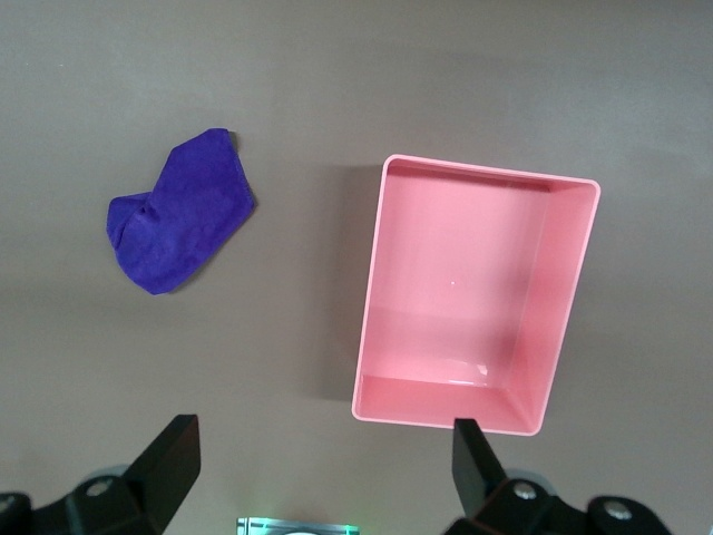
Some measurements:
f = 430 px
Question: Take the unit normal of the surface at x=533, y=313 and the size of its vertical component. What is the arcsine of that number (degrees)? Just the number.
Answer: 3

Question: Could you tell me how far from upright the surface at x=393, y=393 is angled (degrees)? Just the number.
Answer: 4

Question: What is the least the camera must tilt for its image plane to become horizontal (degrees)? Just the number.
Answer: 14

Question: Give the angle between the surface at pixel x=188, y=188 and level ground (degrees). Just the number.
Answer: 20

